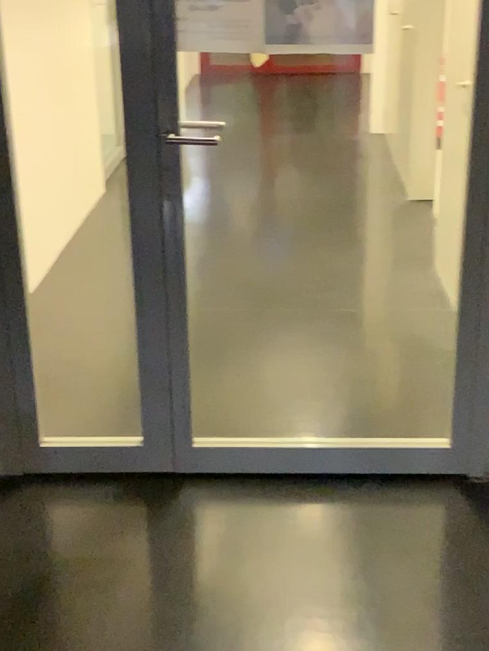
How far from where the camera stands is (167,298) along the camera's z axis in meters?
2.90

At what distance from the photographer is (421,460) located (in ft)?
10.1

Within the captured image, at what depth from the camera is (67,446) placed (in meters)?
3.13

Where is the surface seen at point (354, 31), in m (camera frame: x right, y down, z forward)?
(0.28, -0.76, 2.60)

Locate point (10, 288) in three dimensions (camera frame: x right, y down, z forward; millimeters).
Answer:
(-665, -105, 2921)

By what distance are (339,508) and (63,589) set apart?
0.83 m

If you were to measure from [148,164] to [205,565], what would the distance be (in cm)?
108

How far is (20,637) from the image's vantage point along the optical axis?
2.40 m

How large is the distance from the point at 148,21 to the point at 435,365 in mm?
1811

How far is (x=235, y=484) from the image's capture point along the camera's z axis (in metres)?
3.09

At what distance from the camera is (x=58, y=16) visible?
4553 millimetres

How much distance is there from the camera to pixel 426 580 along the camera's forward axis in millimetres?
2591

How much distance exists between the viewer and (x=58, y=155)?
15.5 ft

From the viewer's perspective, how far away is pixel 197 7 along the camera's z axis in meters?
2.65

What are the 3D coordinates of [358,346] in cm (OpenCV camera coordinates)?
(45, 8, 396)
